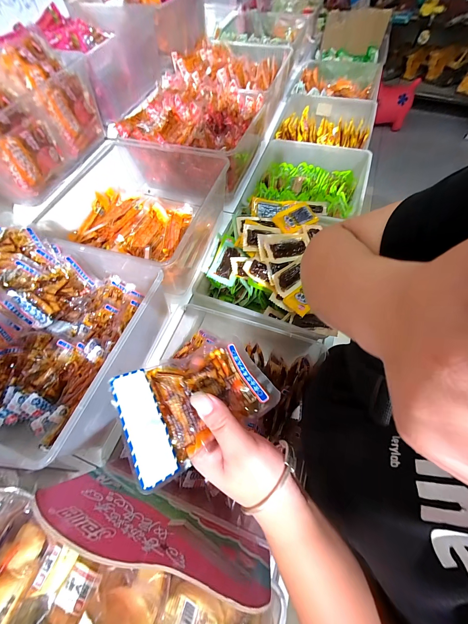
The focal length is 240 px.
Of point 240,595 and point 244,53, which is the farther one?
point 244,53

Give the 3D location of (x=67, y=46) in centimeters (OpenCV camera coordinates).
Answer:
(-36.4, -57.9, 53.4)

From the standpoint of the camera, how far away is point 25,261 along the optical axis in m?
0.391

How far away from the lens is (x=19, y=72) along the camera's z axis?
41.0 cm

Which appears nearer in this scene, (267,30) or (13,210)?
(13,210)

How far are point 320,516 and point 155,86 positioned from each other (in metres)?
0.952

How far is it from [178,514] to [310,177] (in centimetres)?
89.7

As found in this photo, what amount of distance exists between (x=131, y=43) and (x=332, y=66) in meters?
0.889

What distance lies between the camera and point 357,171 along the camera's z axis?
741mm

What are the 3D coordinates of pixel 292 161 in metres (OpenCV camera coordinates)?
(0.194, -0.492, 0.803)

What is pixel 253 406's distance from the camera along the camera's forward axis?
8.95 inches

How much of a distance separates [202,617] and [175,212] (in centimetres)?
61.6

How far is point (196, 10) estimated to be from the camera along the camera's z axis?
29.06 inches

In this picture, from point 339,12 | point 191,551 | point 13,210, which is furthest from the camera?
point 339,12

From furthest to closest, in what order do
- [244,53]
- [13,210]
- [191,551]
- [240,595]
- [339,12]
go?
[339,12], [244,53], [13,210], [191,551], [240,595]

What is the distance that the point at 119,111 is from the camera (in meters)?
0.585

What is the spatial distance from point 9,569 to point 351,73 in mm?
1654

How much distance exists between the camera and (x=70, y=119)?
1.531 ft

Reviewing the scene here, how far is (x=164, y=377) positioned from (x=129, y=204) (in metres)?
0.481

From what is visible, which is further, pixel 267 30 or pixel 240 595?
pixel 267 30

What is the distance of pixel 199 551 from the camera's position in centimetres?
28.7

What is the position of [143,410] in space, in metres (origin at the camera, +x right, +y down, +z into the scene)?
(-0.065, 0.070, 0.175)

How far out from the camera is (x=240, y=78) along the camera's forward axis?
71.0cm
